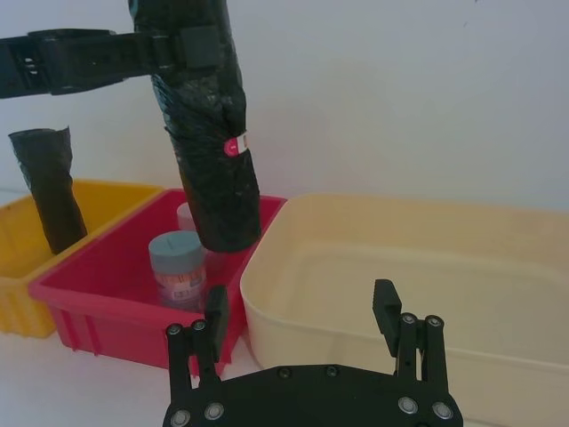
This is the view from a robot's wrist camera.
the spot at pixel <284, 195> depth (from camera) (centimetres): 54.9
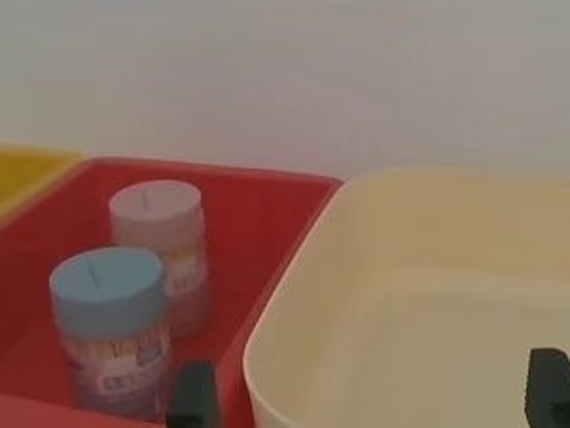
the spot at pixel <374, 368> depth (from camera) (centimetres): 40.4
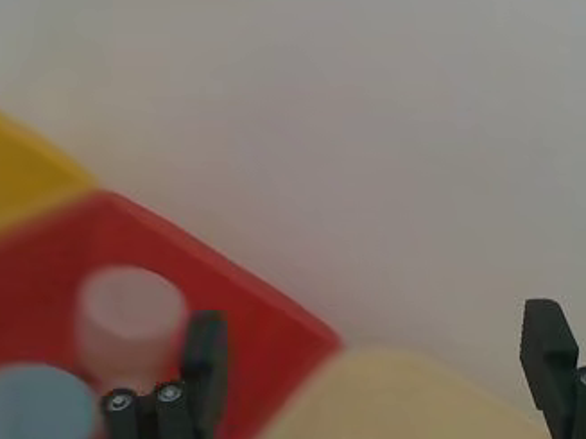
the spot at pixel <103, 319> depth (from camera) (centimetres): 33.9
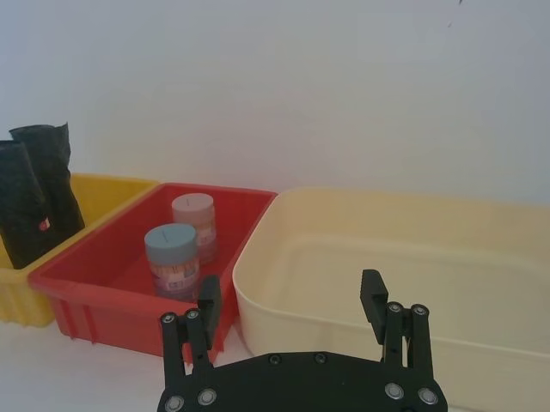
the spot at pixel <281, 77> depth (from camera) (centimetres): 47.6
